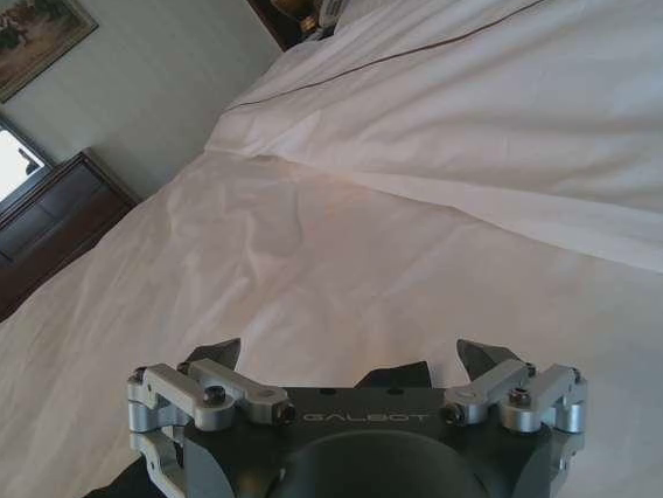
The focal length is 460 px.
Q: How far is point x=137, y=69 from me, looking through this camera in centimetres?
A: Roughly 310.9 centimetres.
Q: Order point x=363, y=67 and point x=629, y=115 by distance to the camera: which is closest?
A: Point x=629, y=115.
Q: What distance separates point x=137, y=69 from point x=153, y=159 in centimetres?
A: Roughly 61.8 centimetres.
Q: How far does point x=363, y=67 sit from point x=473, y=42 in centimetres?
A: Roughly 23.9 centimetres.
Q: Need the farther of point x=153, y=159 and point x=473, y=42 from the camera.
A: Point x=153, y=159.
